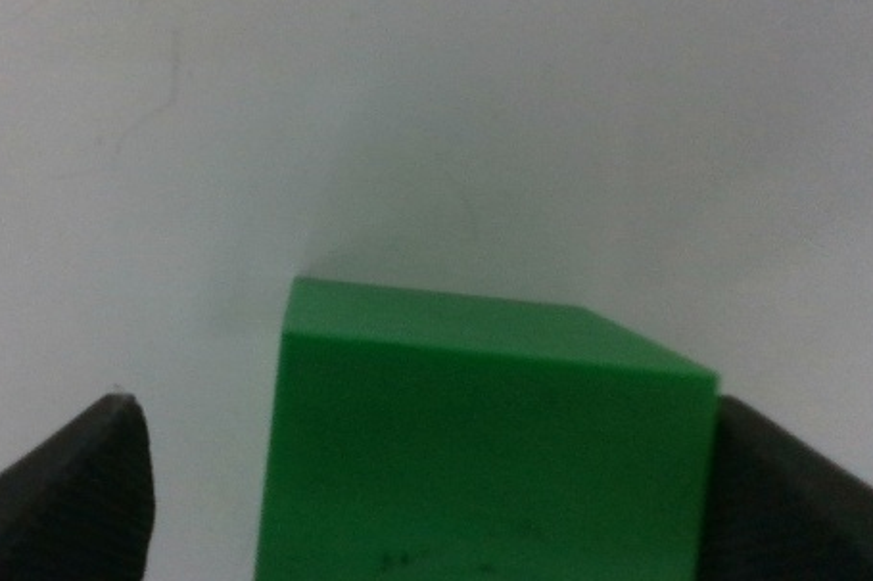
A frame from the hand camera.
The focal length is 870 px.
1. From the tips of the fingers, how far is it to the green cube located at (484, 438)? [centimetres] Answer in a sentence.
The gap from the gripper tips to the green cube located at (484, 438) is around 2.0 centimetres.
